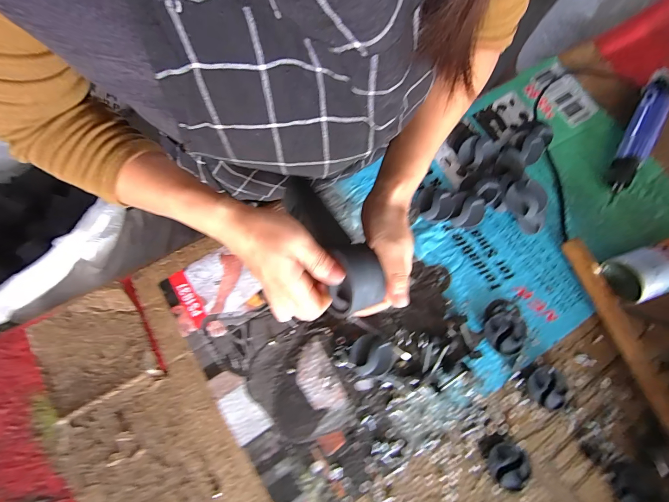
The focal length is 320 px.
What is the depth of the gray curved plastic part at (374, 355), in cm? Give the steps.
Endpoints: (348, 355), (394, 355)
Physical size ≈ 6.2 cm
Size in the image = 394 − 348 = 46 px
Distance = focal length × physical size / size in the image = 320 × 6.2 / 46 = 43.1 cm
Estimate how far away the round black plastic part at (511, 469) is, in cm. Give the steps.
Endpoints: (508, 441), (508, 490)
Physical size ≈ 6.3 cm
Size in the image = 490 − 441 = 49 px
Distance = focal length × physical size / size in the image = 320 × 6.3 / 49 = 41.1 cm
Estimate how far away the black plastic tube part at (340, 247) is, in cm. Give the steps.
Endpoints: (294, 176), (353, 314)
Physical size ≈ 15.3 cm
Size in the image = √((353 − 294)² + (314 − 176)²) = 150 px
Distance = focal length × physical size / size in the image = 320 × 15.3 / 150 = 32.6 cm
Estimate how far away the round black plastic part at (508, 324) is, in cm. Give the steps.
Endpoints: (504, 299), (504, 355)
Physical size ≈ 8.0 cm
Size in the image = 355 − 299 = 56 px
Distance = focal length × physical size / size in the image = 320 × 8.0 / 56 = 45.7 cm
